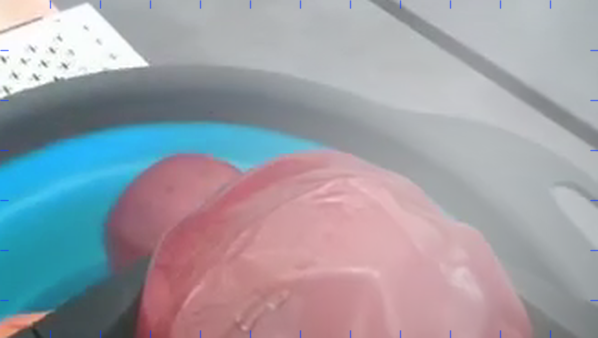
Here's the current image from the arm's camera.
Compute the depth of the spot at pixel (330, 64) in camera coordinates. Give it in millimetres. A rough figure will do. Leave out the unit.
1915
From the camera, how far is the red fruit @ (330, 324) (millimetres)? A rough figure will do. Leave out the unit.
71
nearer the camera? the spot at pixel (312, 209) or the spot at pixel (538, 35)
spot at pixel (312, 209)
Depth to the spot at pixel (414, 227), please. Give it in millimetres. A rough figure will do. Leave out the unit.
81
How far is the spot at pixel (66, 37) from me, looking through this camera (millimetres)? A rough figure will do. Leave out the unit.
320
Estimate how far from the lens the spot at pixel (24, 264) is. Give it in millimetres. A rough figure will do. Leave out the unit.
162
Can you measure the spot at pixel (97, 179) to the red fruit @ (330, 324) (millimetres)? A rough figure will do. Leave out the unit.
124
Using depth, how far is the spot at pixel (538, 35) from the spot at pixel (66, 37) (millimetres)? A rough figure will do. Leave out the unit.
2045
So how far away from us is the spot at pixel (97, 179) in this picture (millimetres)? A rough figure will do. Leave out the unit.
176
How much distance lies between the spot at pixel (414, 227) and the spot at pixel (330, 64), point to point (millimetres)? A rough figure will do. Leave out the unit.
1867
